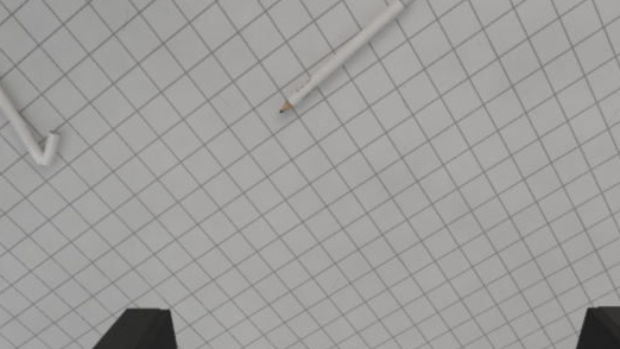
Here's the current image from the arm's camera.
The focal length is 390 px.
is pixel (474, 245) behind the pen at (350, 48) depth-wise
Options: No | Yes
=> Yes
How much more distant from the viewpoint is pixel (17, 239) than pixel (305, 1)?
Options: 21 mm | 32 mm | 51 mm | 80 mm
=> 51 mm
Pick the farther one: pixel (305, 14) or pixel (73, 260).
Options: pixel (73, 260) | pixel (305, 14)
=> pixel (73, 260)
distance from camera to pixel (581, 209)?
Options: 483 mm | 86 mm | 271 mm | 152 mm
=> 271 mm
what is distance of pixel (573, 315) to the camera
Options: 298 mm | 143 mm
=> 298 mm
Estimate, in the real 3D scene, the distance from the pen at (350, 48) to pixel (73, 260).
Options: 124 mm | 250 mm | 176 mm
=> 250 mm
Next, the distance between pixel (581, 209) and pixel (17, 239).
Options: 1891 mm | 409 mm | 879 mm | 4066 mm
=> 409 mm
